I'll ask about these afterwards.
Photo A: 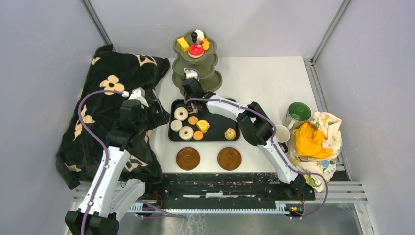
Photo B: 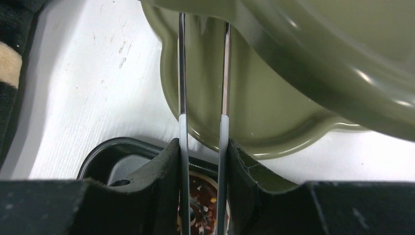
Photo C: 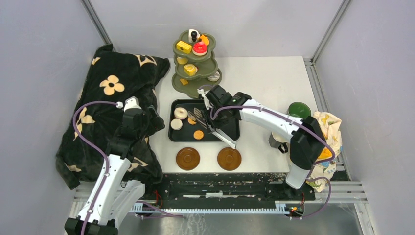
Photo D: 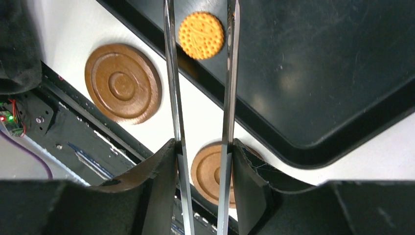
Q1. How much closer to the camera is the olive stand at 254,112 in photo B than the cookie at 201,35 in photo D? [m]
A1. 0.04 m

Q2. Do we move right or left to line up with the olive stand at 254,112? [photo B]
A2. right

